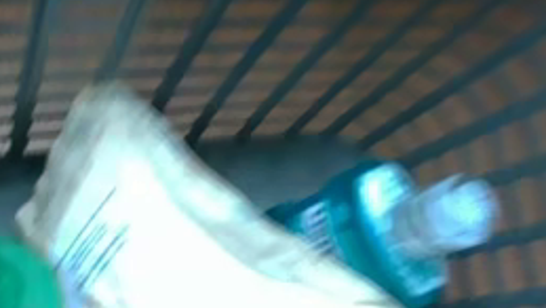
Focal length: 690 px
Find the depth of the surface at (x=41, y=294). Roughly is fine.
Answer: 30 cm
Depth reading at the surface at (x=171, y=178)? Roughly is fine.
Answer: 35 cm
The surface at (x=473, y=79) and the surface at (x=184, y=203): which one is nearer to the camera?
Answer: The surface at (x=184, y=203)
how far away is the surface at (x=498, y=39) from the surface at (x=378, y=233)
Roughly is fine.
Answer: 12 cm
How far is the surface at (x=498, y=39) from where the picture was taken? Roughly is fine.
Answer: 37 cm
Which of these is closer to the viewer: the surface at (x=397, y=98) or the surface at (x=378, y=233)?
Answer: The surface at (x=378, y=233)
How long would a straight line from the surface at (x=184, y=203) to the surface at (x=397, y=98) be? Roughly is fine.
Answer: 16 cm
